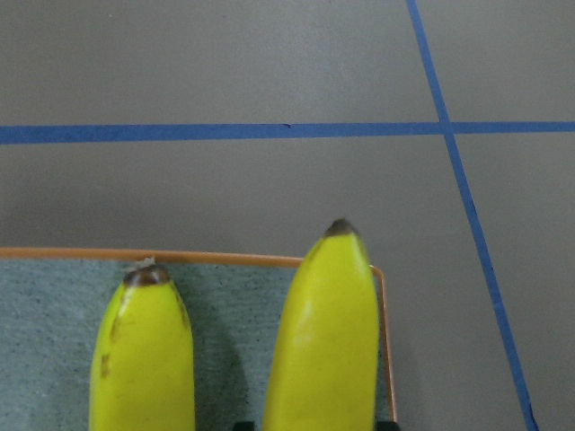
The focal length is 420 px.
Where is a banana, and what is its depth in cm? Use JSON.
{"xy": [324, 365], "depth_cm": 12.5}
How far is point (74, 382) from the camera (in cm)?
16.1
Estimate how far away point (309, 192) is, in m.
0.270
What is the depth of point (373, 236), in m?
0.279
